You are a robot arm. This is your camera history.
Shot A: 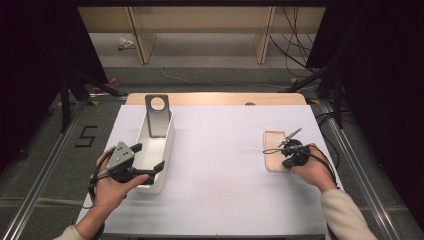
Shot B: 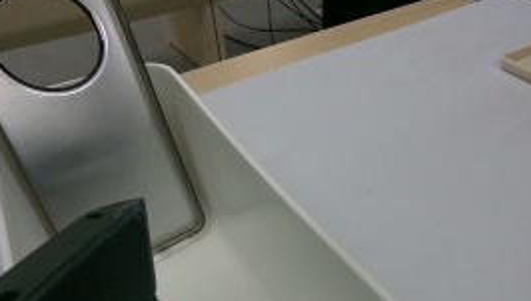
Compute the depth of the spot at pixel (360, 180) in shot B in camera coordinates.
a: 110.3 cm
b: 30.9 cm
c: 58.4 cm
b
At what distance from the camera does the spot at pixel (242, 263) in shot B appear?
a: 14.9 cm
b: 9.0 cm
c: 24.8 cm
c
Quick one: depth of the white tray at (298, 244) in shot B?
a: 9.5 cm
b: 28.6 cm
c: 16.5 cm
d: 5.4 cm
c
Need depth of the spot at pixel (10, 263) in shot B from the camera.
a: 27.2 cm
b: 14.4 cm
b
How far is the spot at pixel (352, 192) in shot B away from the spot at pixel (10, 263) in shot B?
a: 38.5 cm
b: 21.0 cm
b
